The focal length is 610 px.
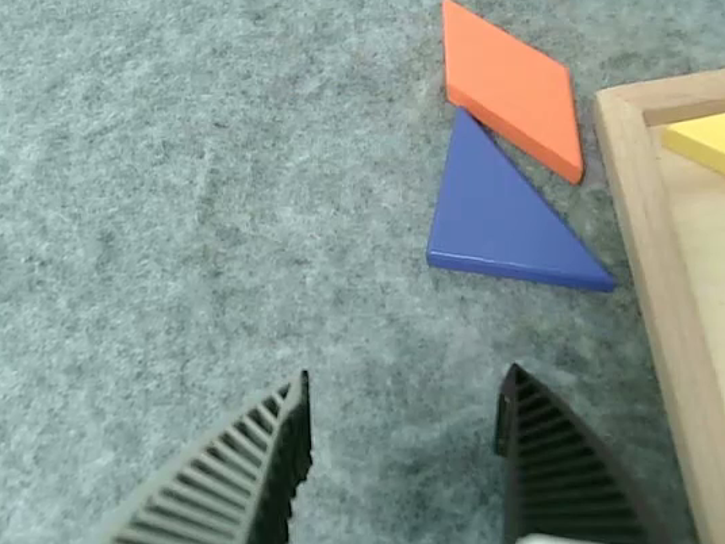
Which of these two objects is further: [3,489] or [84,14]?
[84,14]

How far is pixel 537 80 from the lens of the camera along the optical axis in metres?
0.175

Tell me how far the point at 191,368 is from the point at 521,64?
0.423 ft

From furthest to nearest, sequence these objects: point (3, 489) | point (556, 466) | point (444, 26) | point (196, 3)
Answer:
point (196, 3), point (444, 26), point (3, 489), point (556, 466)

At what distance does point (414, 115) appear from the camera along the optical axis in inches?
7.49

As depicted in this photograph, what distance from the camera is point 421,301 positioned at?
0.554ft

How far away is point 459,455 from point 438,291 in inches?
1.73

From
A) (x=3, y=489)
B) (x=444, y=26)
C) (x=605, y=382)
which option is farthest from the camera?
(x=444, y=26)

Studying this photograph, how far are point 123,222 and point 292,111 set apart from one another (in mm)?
64

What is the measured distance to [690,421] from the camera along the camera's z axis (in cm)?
13.7

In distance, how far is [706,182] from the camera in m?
0.161

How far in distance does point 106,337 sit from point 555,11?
0.172m

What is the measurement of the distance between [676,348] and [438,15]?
12.9 cm

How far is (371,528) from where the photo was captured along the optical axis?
15.0 centimetres

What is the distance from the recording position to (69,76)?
22.0cm

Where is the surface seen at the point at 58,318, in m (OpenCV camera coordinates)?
(-0.092, 0.014, 0.188)

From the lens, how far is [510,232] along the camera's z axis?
161 mm

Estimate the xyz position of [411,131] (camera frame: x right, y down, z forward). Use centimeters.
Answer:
(1.5, -4.3, 18.8)

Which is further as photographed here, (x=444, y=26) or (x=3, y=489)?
(x=444, y=26)

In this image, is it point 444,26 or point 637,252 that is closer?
point 637,252

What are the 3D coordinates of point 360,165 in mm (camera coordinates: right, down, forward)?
(-1, -32, 187)

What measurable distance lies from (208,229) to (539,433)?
0.122 m

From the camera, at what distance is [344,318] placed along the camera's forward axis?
0.171 m
